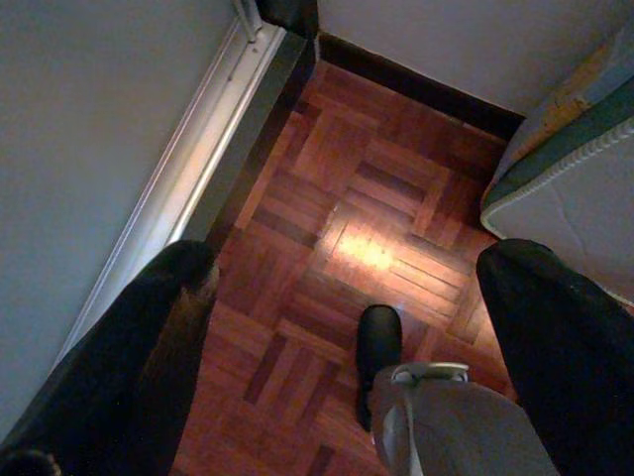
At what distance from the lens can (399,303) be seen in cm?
65.8

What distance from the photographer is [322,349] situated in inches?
25.69

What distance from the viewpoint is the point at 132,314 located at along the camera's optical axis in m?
0.066

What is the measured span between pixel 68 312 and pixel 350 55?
56.5 centimetres

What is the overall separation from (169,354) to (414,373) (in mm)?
371

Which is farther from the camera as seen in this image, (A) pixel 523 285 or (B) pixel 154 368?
(A) pixel 523 285

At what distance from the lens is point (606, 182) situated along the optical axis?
33.9 cm

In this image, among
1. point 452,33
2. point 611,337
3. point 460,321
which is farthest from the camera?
point 460,321

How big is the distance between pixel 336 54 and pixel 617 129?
0.493 meters

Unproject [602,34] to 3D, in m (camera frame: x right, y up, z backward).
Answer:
(0.277, 0.199, -0.394)

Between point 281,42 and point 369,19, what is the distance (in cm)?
13.6

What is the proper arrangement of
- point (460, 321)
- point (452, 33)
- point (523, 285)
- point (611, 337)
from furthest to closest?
point (460, 321) > point (452, 33) > point (523, 285) > point (611, 337)

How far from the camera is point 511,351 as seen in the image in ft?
0.288

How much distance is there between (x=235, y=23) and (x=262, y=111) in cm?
12.4

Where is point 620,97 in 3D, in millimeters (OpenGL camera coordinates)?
(231, 107, -309)

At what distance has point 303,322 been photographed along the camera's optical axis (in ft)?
2.165

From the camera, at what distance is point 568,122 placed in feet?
1.278

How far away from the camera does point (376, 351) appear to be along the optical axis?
0.599m

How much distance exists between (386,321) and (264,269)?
0.215m

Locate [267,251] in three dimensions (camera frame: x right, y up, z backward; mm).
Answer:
(-87, -23, -678)

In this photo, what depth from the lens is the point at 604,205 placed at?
14.59 inches

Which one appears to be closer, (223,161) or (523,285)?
(523,285)

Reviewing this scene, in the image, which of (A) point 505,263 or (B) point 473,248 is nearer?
(A) point 505,263
